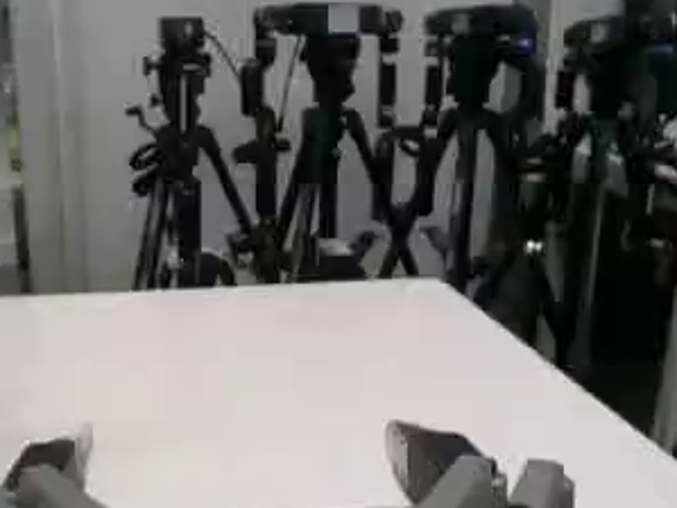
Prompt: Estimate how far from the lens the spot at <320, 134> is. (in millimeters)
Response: About 1352mm.

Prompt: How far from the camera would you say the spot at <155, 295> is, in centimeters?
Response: 71cm.

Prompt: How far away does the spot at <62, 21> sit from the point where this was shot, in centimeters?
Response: Close to 156cm.

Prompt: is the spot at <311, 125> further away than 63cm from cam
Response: Yes

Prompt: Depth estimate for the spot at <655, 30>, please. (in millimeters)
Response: Looks like 1348mm.

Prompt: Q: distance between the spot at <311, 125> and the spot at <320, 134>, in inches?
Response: It comes to 1in.

